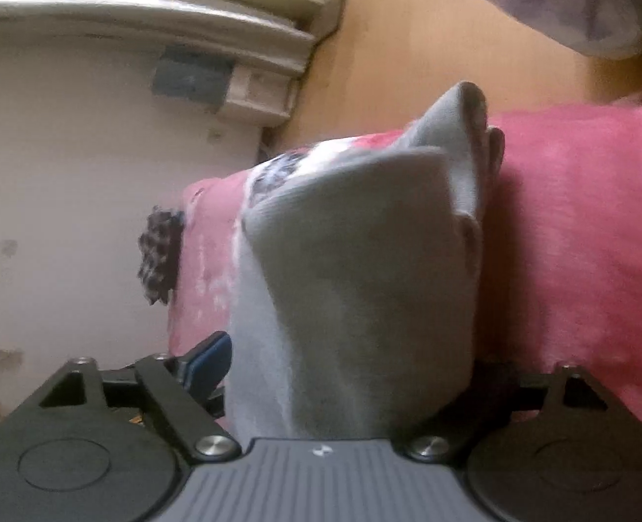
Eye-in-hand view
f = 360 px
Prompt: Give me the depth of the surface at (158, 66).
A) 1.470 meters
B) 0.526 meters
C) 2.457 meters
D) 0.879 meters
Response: A)

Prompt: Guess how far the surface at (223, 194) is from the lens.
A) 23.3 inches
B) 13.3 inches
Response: A)

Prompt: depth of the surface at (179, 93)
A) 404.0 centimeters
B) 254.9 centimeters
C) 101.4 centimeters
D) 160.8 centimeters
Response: D)

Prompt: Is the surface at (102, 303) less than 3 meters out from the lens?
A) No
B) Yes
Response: B)

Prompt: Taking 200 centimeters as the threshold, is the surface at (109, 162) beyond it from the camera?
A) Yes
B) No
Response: B)

